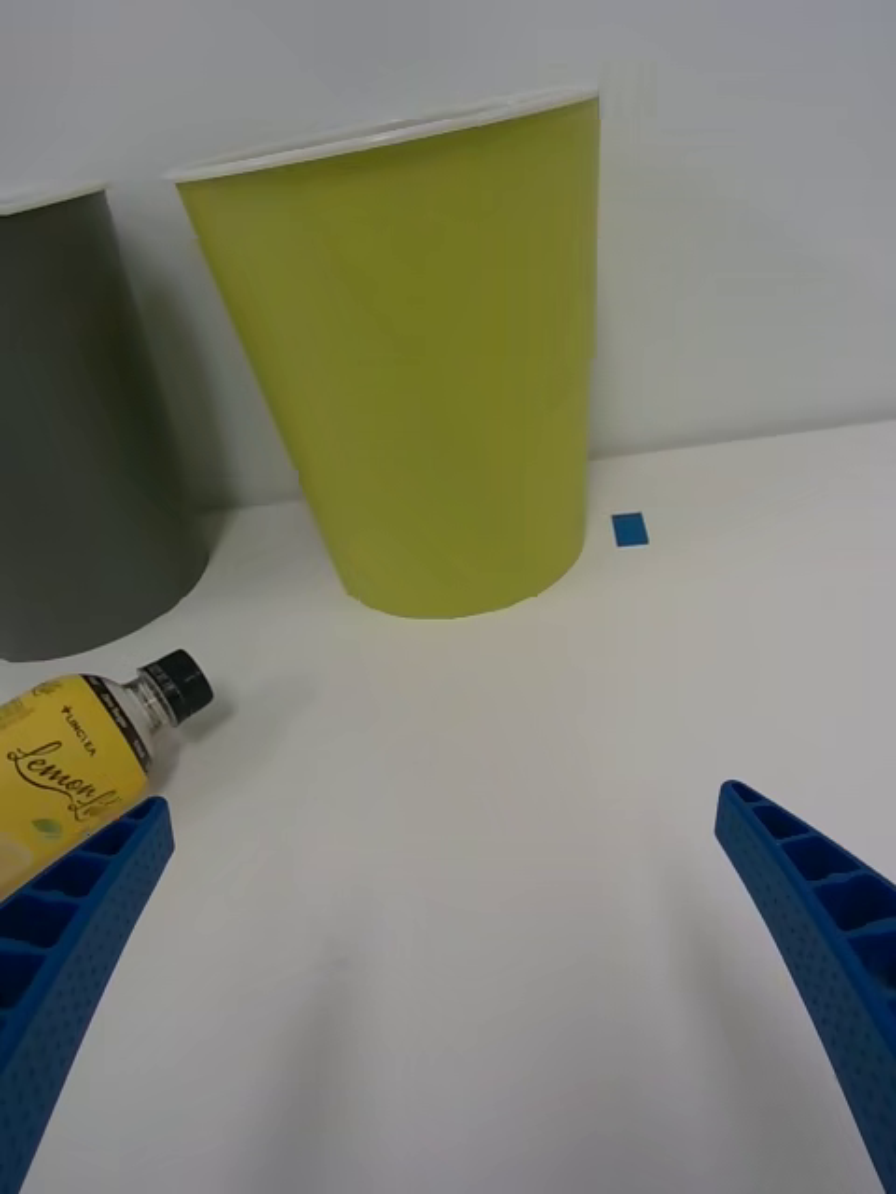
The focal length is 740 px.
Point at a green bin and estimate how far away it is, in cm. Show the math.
Location: (430, 374)
Endpoints: (383, 128), (487, 611)
Apparent span = sqrt((487 - 383)^2 + (611 - 128)^2) = 494 px
Actual span: about 23.1 cm
Distance = focal length * actual span / apparent span = 740 * 23.1 / 494 = 34.6 cm
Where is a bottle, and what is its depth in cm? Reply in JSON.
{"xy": [77, 765], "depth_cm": 29.3}
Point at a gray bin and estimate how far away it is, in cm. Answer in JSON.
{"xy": [77, 467], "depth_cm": 38.9}
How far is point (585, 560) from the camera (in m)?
0.432
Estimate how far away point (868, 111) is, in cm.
40.5
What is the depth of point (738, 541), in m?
0.422
